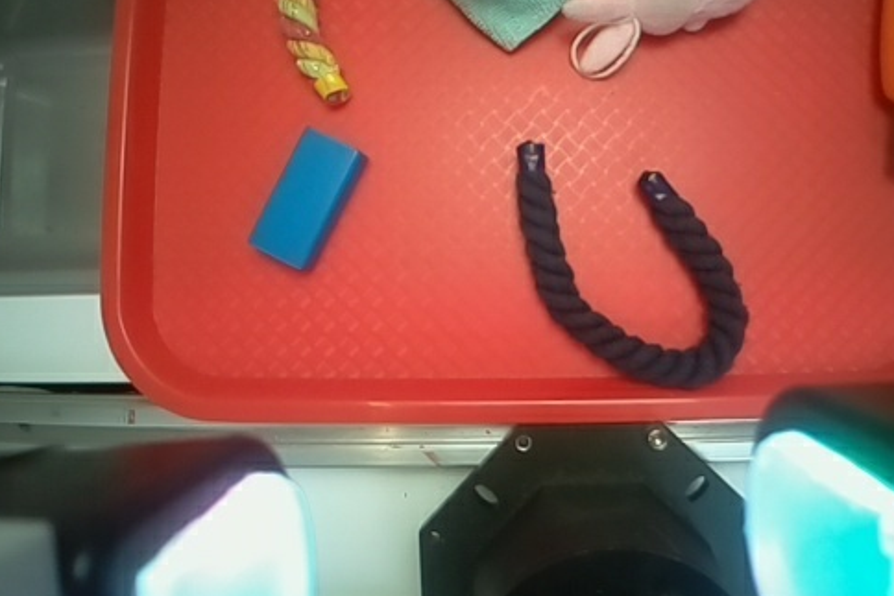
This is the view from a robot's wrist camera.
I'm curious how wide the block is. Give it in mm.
about 31 mm
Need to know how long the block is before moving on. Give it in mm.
about 62 mm
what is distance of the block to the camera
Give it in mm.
about 273 mm
